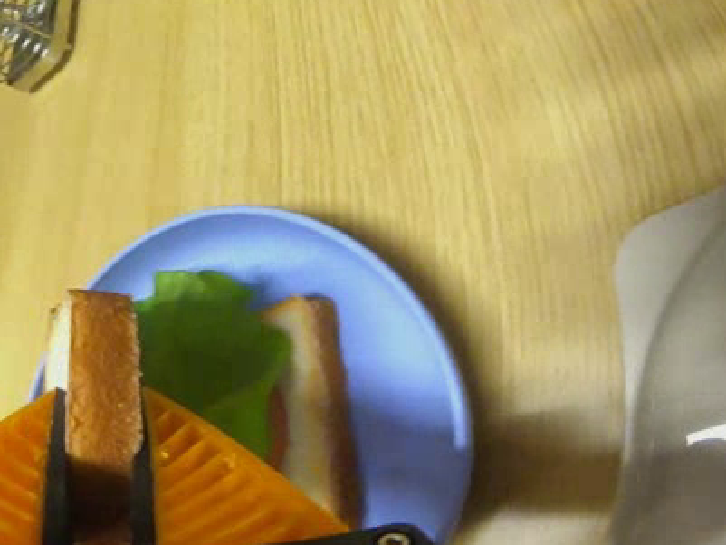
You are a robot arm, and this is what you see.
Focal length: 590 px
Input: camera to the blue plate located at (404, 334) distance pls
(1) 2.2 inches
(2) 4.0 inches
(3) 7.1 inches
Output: 3
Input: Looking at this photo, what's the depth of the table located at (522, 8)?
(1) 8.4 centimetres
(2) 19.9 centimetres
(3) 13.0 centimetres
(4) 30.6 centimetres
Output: 2
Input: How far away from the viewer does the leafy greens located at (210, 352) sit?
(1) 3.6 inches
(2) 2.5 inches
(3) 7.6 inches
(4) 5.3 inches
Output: 3
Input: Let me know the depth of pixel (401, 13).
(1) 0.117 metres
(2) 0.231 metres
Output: 2
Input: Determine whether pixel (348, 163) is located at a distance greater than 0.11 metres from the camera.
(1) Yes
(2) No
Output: 1
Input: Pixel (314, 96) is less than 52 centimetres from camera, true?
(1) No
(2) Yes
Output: 2
